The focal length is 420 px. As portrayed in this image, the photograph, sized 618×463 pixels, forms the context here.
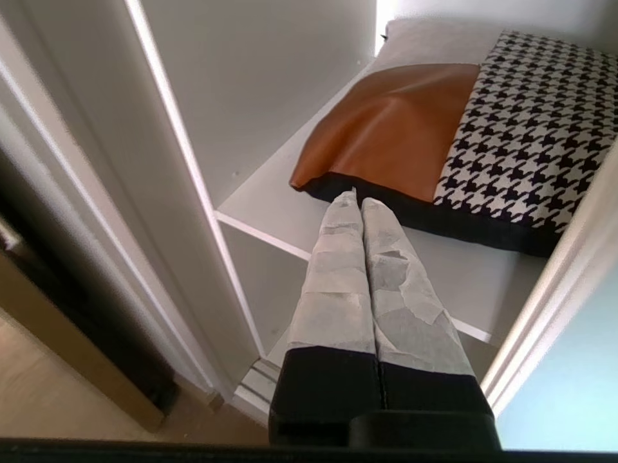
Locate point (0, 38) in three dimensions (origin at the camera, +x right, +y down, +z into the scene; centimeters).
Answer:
(-23.0, -14.4, 31.1)

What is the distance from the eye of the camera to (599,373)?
252 mm

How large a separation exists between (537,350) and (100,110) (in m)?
0.423

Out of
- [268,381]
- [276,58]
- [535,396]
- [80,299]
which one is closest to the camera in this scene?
[535,396]

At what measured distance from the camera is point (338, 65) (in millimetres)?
688

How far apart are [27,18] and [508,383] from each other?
0.466m

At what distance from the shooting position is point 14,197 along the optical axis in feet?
1.729

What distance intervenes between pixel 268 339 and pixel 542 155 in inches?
26.43

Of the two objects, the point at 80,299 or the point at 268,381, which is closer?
the point at 80,299

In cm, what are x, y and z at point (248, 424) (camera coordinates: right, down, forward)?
(-13.3, 42.6, 90.9)

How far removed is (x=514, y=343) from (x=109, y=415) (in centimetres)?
96.3

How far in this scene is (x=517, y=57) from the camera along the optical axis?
0.493 metres

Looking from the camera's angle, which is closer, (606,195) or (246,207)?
(606,195)

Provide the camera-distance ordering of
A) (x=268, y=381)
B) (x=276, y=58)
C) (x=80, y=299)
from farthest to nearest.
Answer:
(x=268, y=381) > (x=80, y=299) > (x=276, y=58)

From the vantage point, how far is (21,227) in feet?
1.781

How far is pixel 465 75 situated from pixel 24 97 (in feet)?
1.460

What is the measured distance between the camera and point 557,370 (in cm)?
27.2

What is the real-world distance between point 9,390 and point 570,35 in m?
1.368

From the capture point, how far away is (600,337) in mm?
232

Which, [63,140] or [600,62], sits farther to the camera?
[600,62]

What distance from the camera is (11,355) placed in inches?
42.08

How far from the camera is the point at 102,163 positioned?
0.421 m

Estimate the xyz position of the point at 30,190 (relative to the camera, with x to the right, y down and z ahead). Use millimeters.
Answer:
(-342, -50, 512)
